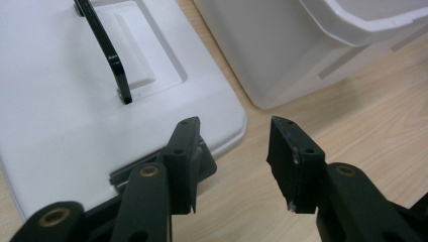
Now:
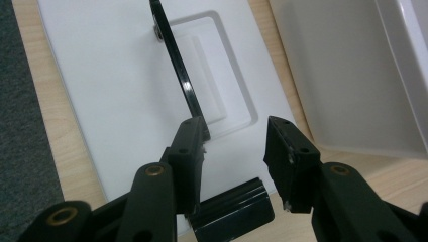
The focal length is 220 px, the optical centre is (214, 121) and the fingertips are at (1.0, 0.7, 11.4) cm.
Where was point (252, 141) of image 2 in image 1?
[184, 99]
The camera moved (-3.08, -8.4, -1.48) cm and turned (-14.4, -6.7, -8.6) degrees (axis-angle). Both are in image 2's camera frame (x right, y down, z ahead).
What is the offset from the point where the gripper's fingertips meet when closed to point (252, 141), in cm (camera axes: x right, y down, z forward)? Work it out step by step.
In image 1: (184, 99)
Lens distortion: small
With the camera's turn undone = (184, 99) rotated by (14.4, 6.7, 8.6) degrees = (217, 38)
Parallax in y = 38 − 141 = -103 px
Pixels from centre = 38 − 121 = -83 px
Depth = (focal length × move down − pixels from centre × move ahead) / parallax = (220 × (-8.4) − (-83) × (-1.48)) / (-103) = (-1848 − 122.84) / (-103) = -1970.84 / (-103) = 19.1 cm
Right of the camera = (x − centre x) × depth / focal length = (252 − 214) × 19.1 / 220 = 3.3 cm
Down from the camera = (y − centre y) × depth / focal length = (141 − 121) × 19.1 / 220 = 1.7 cm
From the fingertips = (right, down, depth) − fingertips = (3.3, 1.7, 19.1) − (1.0, 0.7, 11.4) = (2.3, 1.0, 7.7) cm
Between the fingers? no
